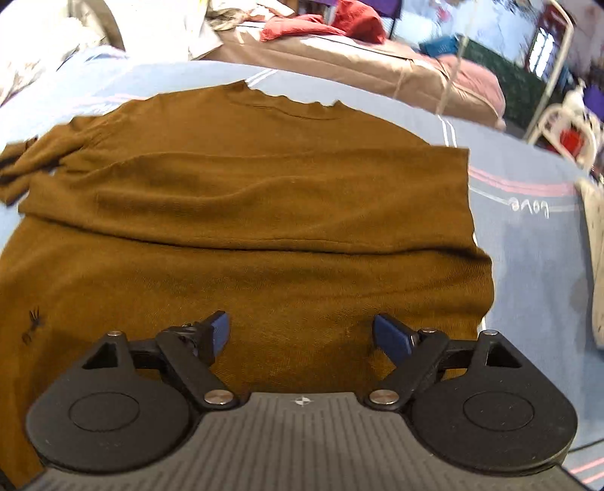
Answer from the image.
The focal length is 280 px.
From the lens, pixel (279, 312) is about 15.1 cm away.
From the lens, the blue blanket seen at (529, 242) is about 24.1 cm away.
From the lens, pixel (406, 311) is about 15.4 cm away.
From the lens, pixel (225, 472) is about 3.4 cm away.
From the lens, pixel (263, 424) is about 4.7 cm away.
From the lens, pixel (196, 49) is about 85.3 cm away.
